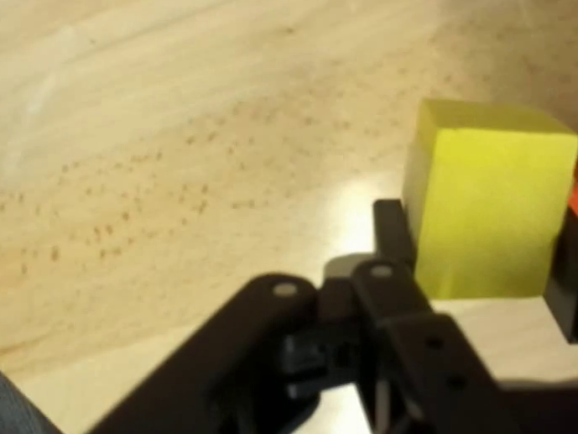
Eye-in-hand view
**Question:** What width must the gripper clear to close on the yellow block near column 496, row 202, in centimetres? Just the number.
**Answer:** 4.1

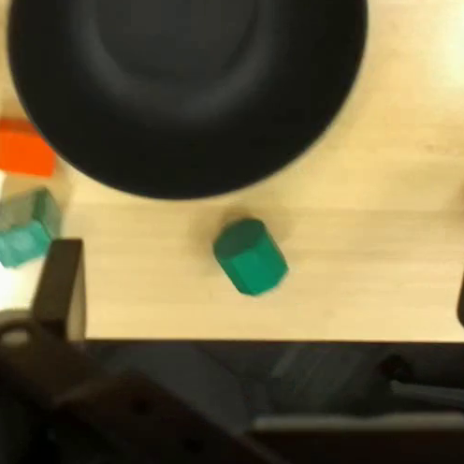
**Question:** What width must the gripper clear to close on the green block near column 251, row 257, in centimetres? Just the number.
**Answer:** 3.9

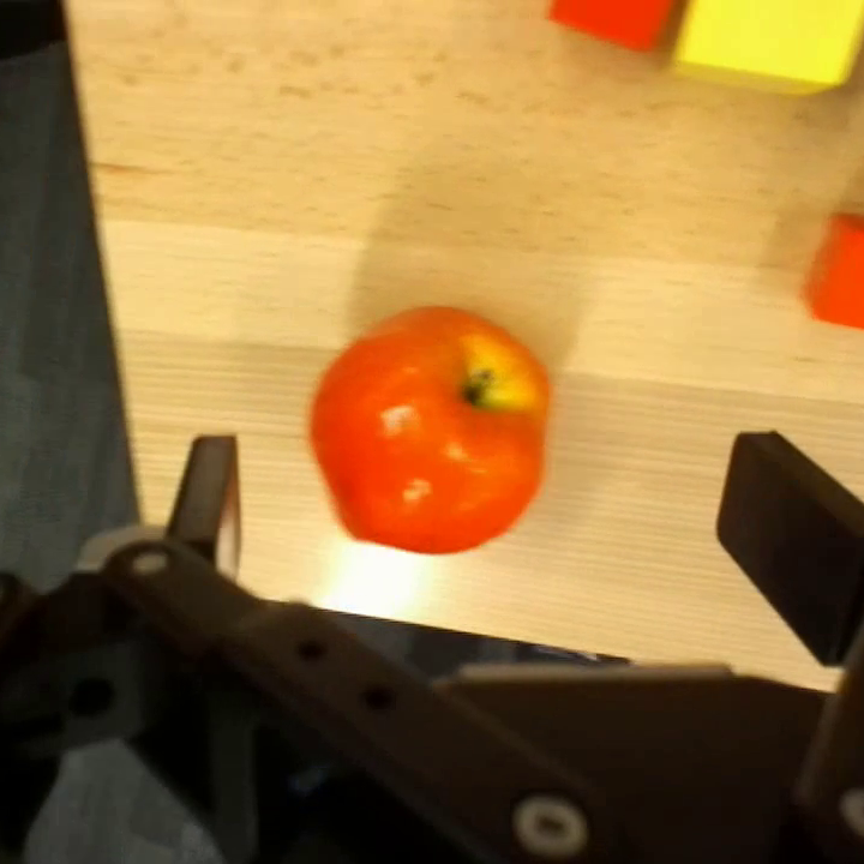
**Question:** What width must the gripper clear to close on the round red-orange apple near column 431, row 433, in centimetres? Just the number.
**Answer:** 7.3

